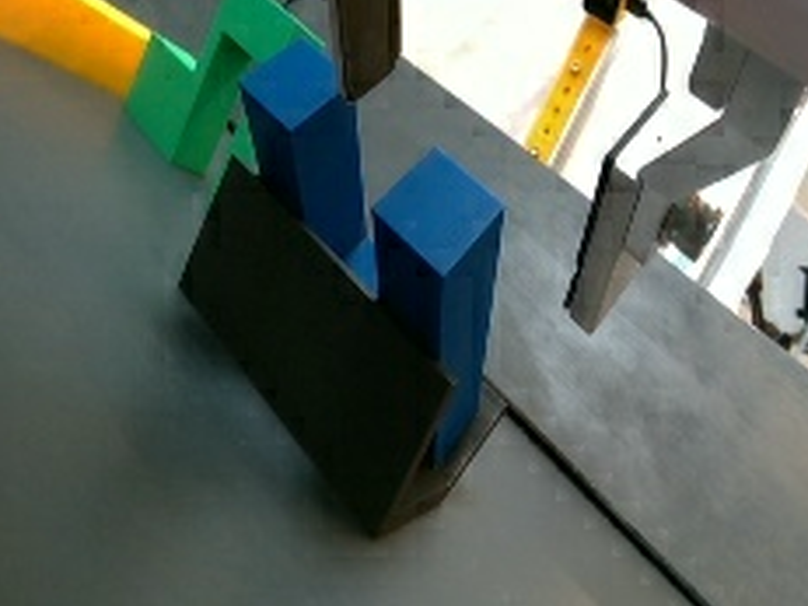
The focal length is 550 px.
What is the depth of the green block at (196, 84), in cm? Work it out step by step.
Real size ~ 11.0 cm
Edge pixels: (149, 136), (272, 2)
Apparent size = sqrt((272 - 149)**2 + (136 - 2)**2) = 182 px
Depth = focal length * real size / apparent size = 550 * 11.0 / 182 = 33.2 cm
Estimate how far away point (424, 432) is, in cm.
17.9
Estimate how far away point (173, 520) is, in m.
0.136
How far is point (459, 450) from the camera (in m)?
0.242
